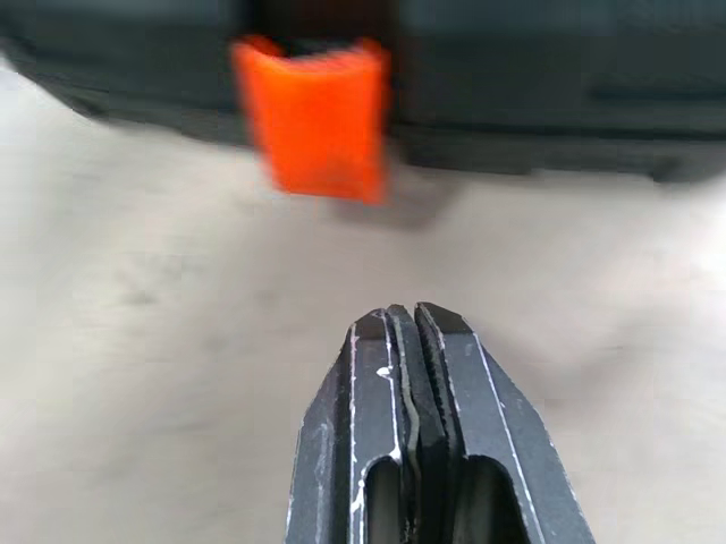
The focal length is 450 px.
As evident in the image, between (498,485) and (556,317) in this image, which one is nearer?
(498,485)

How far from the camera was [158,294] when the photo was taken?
5.63 inches

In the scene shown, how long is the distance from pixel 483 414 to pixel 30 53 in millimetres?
164

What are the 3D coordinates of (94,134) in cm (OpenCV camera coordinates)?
(-10.1, -5.4, 17.1)

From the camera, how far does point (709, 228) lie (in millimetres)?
120

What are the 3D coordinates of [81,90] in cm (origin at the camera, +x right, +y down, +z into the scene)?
(-9.0, -6.0, 14.4)

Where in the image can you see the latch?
[319,119]

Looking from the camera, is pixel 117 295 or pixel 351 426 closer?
pixel 351 426

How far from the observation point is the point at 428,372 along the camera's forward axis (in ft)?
0.239

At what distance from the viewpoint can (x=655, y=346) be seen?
0.361 ft

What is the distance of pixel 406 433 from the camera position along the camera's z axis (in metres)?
0.063

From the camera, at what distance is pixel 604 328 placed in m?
0.113

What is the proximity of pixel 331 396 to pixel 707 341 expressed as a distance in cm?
10.0

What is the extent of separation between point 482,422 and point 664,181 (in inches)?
4.26

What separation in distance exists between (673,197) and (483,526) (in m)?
0.114

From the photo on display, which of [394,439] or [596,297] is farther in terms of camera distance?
[596,297]

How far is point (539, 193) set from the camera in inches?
5.17

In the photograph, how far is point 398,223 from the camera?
0.434ft
